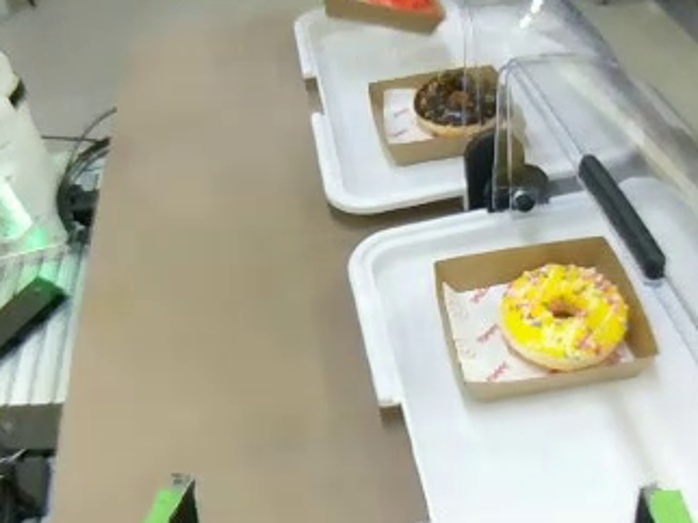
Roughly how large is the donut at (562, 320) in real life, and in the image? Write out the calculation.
Real size: about 9.2 cm
Edge pixels: (501, 317), (627, 317)
Apparent size = 627 - 501 = 126 px
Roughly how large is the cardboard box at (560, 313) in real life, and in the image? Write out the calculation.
Real size: about 14.9 cm
Edge pixels: (444, 333), (639, 301)
Apparent size = sqrt((639 - 444)^2 + (333 - 301)^2) = 198 px
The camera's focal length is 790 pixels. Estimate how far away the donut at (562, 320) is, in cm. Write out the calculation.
Distance = focal length * real size / apparent size = 790 * 9.2 / 126 = 57.7 cm
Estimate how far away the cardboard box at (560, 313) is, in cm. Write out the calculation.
Distance = focal length * real size / apparent size = 790 * 14.9 / 198 = 59.4 cm
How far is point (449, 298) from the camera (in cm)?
61.7
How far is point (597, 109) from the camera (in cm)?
48.9
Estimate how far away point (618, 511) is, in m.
0.471
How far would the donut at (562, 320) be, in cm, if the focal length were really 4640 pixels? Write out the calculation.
Distance = focal length * real size / apparent size = 4640 * 9.2 / 126 = 338.8 cm
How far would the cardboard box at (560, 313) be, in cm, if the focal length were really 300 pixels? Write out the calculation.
Distance = focal length * real size / apparent size = 300 * 14.9 / 198 = 22.6 cm
